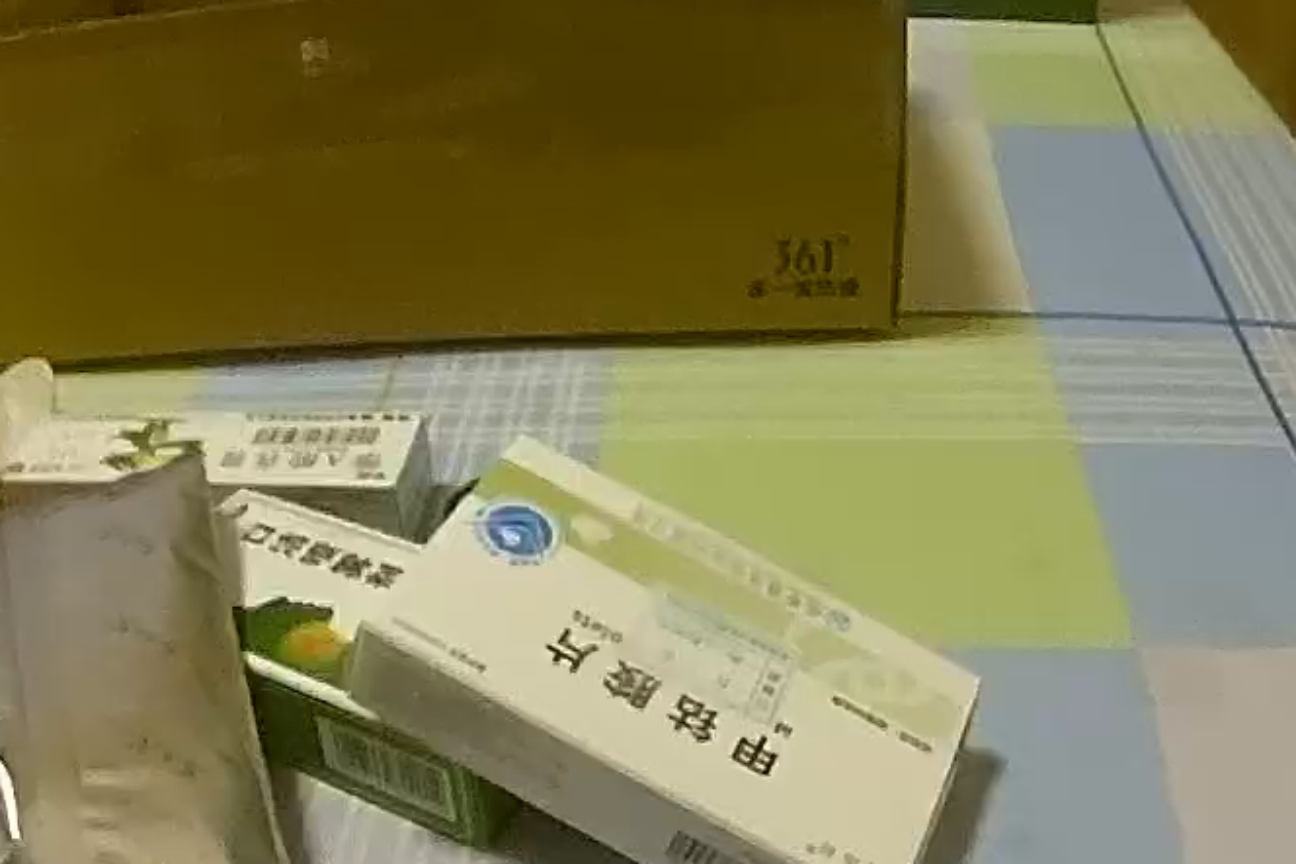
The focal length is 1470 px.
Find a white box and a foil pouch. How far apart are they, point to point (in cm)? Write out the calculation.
White box: pixel (695, 705), depth ≈ 28.9 cm
Foil pouch: pixel (129, 802), depth ≈ 27.5 cm
Difference in the image plane ≈ 11.2 cm
Depth difference = 28.9 - 27.5 = 1.4 cm
Straight-line distance = √(difference in the image plane² + depth difference²) = √(11.2² + 1.4²) = 11.3 cm
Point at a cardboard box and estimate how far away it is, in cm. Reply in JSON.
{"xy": [412, 119], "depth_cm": 43.9}
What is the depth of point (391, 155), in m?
0.447
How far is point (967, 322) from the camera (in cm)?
48.7
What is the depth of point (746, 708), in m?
0.290
